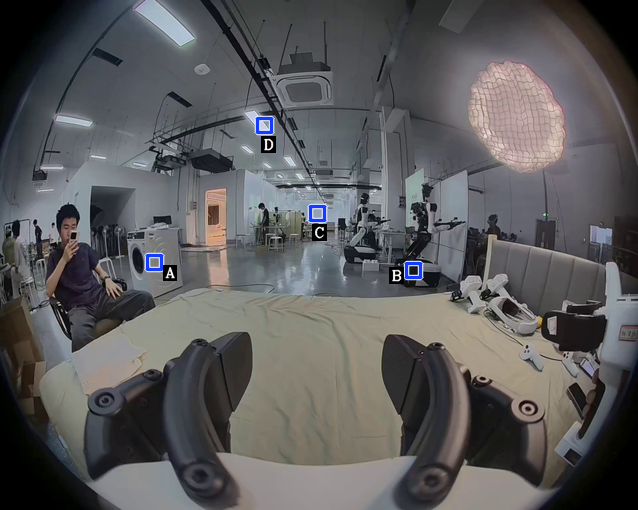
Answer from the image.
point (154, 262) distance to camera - 1.70 m
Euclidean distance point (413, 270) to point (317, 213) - 5.34 m
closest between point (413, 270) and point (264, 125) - point (413, 270)
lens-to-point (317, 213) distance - 7.25 m
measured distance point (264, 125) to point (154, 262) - 3.98 m
